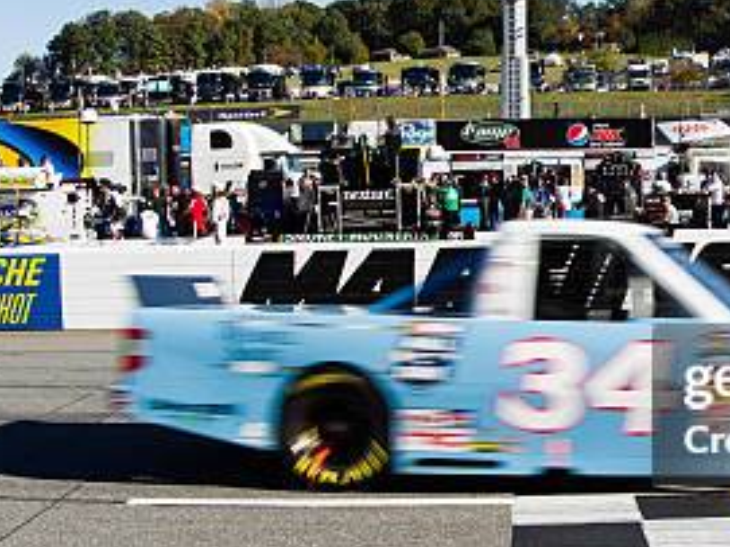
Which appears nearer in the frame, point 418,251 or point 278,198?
point 418,251

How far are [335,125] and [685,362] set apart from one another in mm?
41003

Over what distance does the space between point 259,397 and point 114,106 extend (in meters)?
68.0

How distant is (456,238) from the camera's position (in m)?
19.2

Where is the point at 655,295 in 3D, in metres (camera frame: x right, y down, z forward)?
(1.67, 0.13, 7.63)

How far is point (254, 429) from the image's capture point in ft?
26.7

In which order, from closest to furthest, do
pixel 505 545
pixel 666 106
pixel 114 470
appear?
pixel 505 545
pixel 114 470
pixel 666 106

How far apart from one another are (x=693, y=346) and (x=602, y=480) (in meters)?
1.16

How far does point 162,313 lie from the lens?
335 inches

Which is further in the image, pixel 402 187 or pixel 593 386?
pixel 402 187

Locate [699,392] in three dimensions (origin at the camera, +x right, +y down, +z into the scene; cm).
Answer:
(187, 67, 746)

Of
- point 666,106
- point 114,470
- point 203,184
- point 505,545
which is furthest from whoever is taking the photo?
point 666,106

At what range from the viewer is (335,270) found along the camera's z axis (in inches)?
708

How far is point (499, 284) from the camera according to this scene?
25.5 feet

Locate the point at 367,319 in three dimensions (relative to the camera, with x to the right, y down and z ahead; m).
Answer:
(0.02, 0.27, 7.93)

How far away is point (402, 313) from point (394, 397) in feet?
1.60

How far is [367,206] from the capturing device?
2601cm

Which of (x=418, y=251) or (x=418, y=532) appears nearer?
(x=418, y=532)

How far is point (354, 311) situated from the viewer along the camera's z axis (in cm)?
824

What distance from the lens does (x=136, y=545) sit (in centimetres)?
721

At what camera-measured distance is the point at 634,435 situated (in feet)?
24.9

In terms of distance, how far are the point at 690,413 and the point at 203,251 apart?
12.1m

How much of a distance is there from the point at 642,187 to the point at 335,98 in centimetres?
4334
